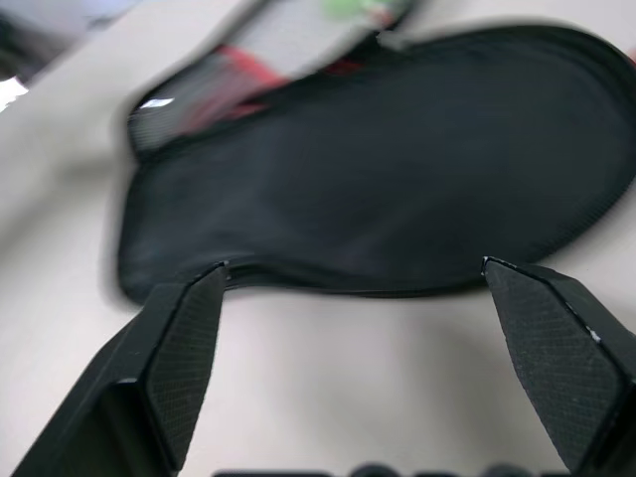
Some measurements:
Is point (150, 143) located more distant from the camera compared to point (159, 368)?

Yep

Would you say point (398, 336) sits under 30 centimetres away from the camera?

Yep

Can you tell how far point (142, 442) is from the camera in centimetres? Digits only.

6.4

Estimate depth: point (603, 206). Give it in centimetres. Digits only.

15.2

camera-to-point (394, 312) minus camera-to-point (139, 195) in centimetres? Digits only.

-11.1

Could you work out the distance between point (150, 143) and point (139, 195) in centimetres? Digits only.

5.6

